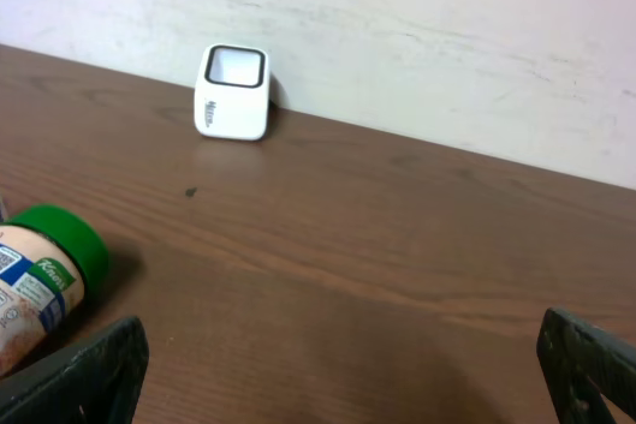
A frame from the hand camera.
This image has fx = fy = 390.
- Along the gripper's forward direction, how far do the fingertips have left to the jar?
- Roughly 10.7 centimetres
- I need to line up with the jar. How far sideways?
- Left: 16.8 centimetres
